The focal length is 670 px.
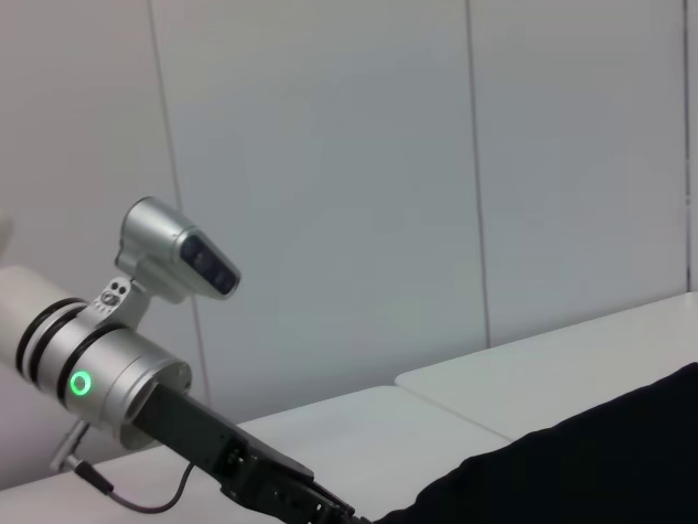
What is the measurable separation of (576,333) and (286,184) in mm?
464

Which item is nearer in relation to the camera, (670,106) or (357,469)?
(357,469)

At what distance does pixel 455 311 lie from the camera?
932 mm

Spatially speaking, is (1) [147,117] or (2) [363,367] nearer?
(1) [147,117]

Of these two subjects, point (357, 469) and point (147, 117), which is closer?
point (357, 469)

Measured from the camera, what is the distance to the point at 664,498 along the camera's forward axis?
19.66 inches

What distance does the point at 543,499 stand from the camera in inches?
20.25

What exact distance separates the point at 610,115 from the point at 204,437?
801 mm

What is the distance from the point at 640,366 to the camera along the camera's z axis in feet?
2.597

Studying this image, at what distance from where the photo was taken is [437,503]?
52.0 centimetres

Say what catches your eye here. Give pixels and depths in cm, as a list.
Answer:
- shirt [603,461]: 56.3 cm

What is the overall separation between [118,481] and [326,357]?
0.302 meters

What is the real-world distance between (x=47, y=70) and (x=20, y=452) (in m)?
0.406

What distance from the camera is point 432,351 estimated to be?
92.7cm

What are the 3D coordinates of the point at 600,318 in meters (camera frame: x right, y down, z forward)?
(0.379, 0.085, 1.010)

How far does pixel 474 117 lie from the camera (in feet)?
2.940

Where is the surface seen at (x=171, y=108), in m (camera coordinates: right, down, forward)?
(-0.197, -0.170, 0.748)

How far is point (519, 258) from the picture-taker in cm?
96.1
